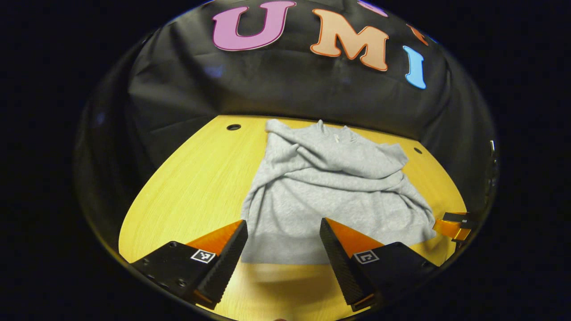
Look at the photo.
measured depth of point (327, 169)	27.6cm
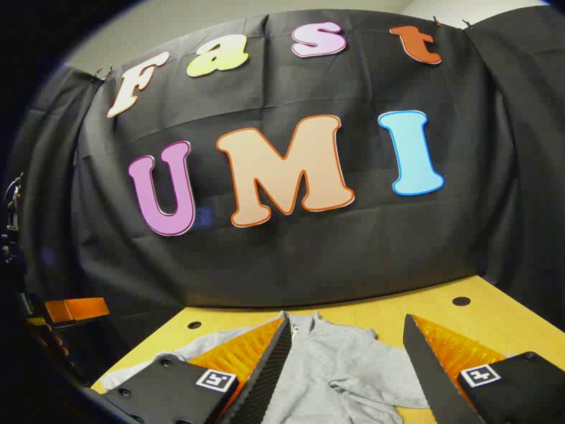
measured depth of point (384, 212)	64.6cm
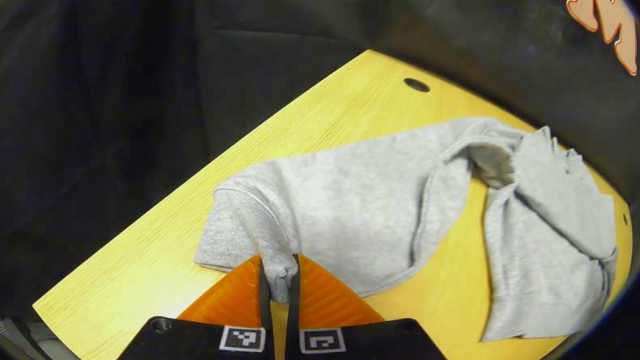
measured depth of point (262, 149)	23.8cm
